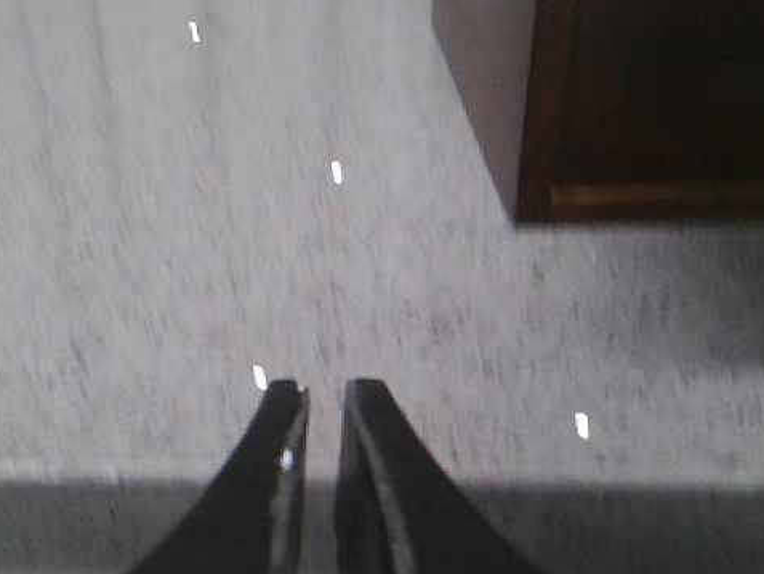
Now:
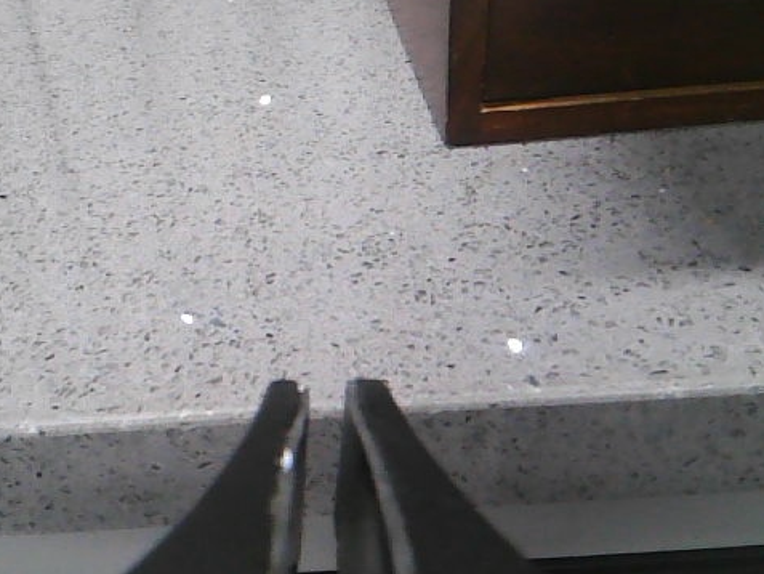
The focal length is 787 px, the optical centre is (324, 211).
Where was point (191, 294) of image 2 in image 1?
[265, 355]
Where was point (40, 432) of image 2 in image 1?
[118, 472]
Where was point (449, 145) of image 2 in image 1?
[517, 226]
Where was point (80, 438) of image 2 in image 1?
[156, 480]
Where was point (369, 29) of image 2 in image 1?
[437, 110]
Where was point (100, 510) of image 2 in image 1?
hidden
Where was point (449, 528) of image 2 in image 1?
on the gripper
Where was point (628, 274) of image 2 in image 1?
[697, 362]
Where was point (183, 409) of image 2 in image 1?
hidden
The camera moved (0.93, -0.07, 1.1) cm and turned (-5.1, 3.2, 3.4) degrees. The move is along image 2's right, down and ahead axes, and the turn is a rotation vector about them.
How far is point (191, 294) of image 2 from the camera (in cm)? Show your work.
Same point in image 1: (265, 355)
Lens distortion: small
Without the rotation = (265, 355) rotated by (5.1, -3.2, -3.4) degrees = (228, 289)
Disparity in x = 228 − 191 = 37 px
Pixels from centre = 228 − 324 = -96 px
Depth = (focal length × move right − pixels from centre × move ahead) ÷ disparity = (787 × 0.93 − (-96) × 1.1) ÷ 37 = (731.91 − (-105.6)) ÷ 37 = 837.51 ÷ 37 = 22.6 cm
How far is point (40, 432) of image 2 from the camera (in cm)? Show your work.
Same point in image 1: (118, 472)
Lens distortion: small
Without the rotation = (118, 472) rotated by (5.1, -3.2, -3.4) degrees = (90, 413)
Disparity in x = 90 − 40 = 50 px
Pixels from centre = 90 − 324 = -234 px
Depth = (focal length × move right − pixels from centre × move ahead) ÷ disparity = (787 × 0.93 − (-234) × 1.1) ÷ 50 = (731.91 − (-257.4)) ÷ 50 = 989.31 ÷ 50 = 19.8 cm
